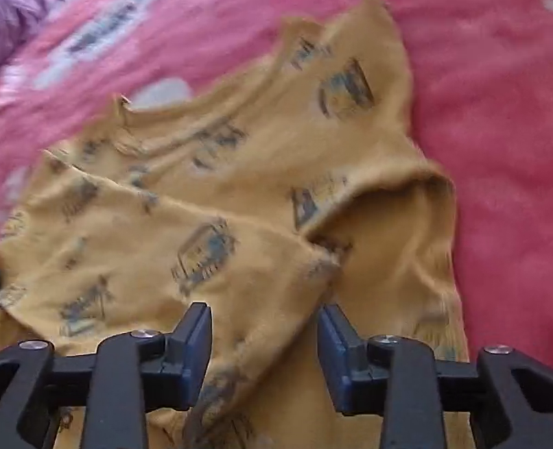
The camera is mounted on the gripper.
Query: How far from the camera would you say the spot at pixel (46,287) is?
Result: Roughly 25 cm from the viewpoint.
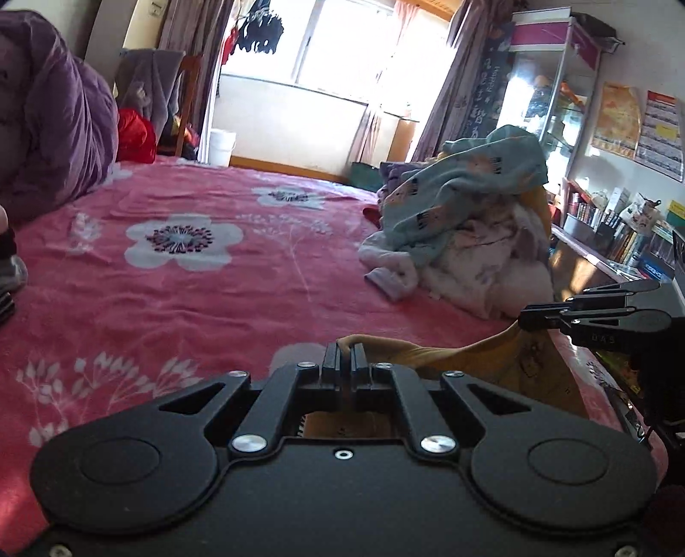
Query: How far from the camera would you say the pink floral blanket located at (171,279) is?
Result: Roughly 40 cm from the viewpoint.
